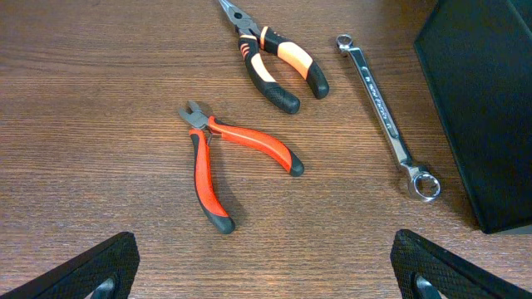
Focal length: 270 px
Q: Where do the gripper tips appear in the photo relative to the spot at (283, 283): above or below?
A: In the photo, the gripper tips are above the spot at (283, 283).
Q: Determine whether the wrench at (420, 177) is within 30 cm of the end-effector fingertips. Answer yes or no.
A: yes
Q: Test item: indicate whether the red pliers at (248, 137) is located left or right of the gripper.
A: Left, no doubt.
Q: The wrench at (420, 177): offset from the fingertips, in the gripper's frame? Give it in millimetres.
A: It's 108 mm right, 28 mm down and 90 mm forward.
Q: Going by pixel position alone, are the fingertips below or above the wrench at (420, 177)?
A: In the picture, the fingertips are below the wrench at (420, 177).
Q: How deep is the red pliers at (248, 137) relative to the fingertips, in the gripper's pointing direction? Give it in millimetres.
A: 113 mm forward.
